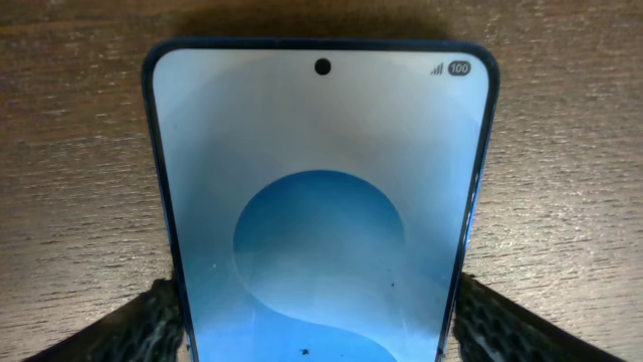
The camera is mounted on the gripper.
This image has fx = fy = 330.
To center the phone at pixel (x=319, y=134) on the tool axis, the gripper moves 0.0 cm to the right and 5.0 cm up.
